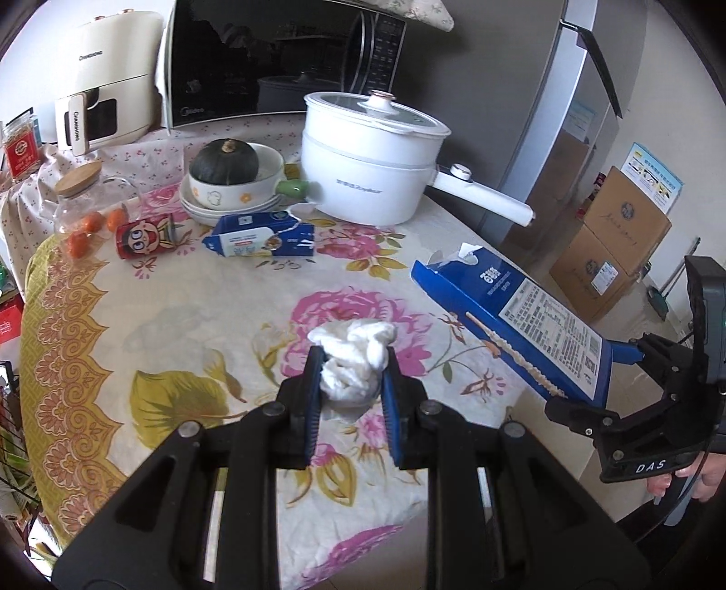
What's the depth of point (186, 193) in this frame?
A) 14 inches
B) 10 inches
A)
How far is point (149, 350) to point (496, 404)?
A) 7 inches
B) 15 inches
B)
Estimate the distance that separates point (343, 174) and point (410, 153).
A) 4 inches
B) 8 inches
A)
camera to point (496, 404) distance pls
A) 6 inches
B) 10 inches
B)
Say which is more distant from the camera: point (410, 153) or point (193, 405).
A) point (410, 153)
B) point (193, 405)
A)
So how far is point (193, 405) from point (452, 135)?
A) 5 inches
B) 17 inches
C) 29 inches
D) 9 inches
C)
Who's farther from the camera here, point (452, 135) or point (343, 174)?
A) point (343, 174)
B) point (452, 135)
B)
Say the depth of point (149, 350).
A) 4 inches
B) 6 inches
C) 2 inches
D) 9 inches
D)
